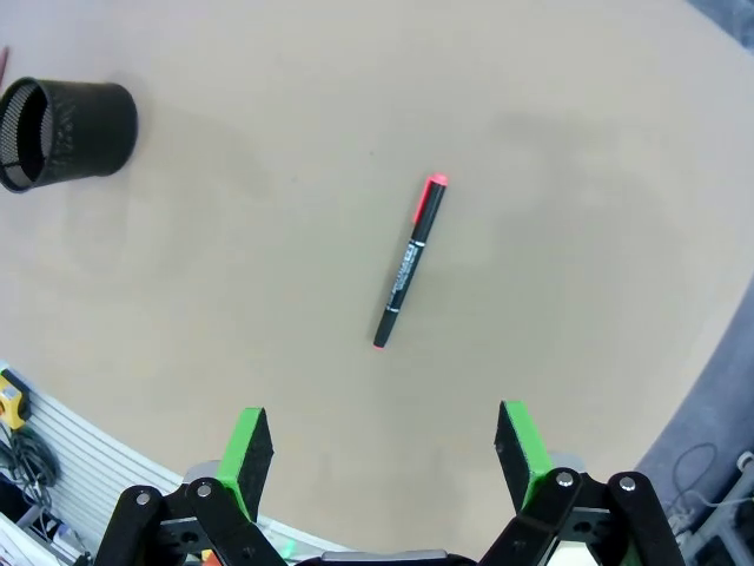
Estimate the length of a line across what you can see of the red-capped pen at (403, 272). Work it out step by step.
True span ≈ 13.3 cm
Edge pixels: (376, 347), (440, 174)
Span in the image = √((440 − 376)² + (347 − 174)²) = 184 px
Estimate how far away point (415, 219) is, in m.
0.293
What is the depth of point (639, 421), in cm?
32.5
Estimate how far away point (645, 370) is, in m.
0.310
